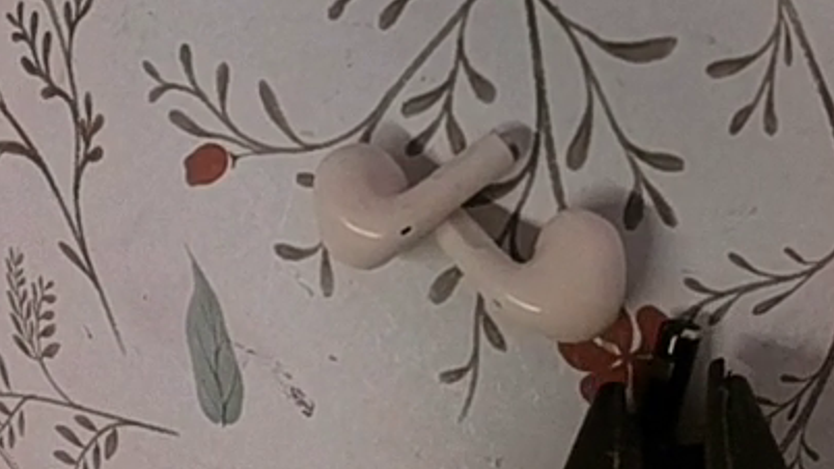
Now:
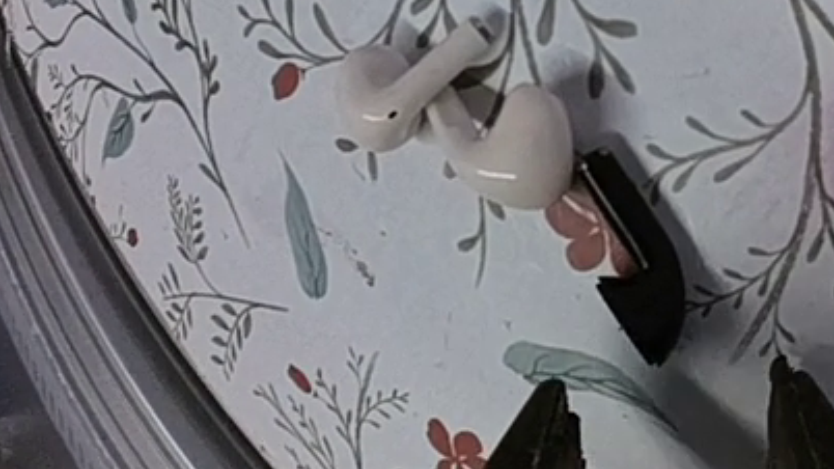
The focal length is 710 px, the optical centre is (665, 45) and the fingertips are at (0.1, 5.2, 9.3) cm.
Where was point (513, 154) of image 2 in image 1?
[563, 287]
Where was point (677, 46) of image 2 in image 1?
[725, 184]
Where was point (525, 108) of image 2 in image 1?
[583, 239]
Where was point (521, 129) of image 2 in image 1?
[576, 260]
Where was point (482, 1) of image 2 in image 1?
[499, 113]
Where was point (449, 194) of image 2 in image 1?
[433, 320]
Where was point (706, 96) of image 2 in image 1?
[751, 233]
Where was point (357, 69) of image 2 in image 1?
[354, 171]
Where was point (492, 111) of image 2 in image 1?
[503, 233]
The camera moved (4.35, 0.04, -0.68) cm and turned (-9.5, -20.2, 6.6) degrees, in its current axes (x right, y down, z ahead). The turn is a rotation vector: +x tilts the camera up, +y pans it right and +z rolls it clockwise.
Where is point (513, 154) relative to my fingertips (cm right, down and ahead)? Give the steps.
Same point in image 1: (563, 287)
Lens distortion: small
Corrected for the turn = (563, 287) rotated by (9.5, 20.2, -6.6) degrees = (837, 159)
Parallax in x = 837 - 513 = 324 px
Pixels from centre = 837 - 665 = 172 px
Depth = (focal length * move right - pixels from centre * move ahead) / parallax = (710 * 4.35 - 172 * (-0.68)) / 324 = (3088.5 - (-116.96)) / 324 = 3205.46 / 324 = 9.9 cm
Right of the camera = (x - centre x) * depth / focal length = (513 - 665) * 9.9 / 710 = -2.1 cm
Down from the camera = (y - centre y) * depth / focal length = (154 - 45) * 9.9 / 710 = 1.5 cm
From the fingertips = (right, down, depth) - fingertips = (-2.1, 1.5, 9.9) - (0.1, 5.2, 9.3) = (-2.2, -3.7, 0.6) cm
Between the fingers? no
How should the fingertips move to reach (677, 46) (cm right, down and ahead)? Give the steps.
Same point in image 1: (725, 184)
Lens distortion: small
Corrected for the turn = (725, 184) rotated by (9.5, 20.2, -6.6) degrees = (1003, 48)
Parallax in x = 1003 - 677 = 326 px
Pixels from centre = 1003 - 665 = 338 px
Depth = (focal length * move right - pixels from centre * move ahead) / parallax = (710 * 4.35 - 338 * (-0.68)) / 326 = (3088.5 - (-229.84)) / 326 = 3318.34 / 326 = 10.2 cm
Right of the camera = (x - centre x) * depth / focal length = (677 - 665) * 10.2 / 710 = 0.2 cm
Down from the camera = (y - centre y) * depth / focal length = (46 - 45) * 10.2 / 710 = 0.0 cm
From the fingertips = (right, down, depth) - fingertips = (0.2, 0.0, 10.2) - (0.1, 5.2, 9.3) = (0.1, -5.2, 0.9) cm
Between the fingers? no
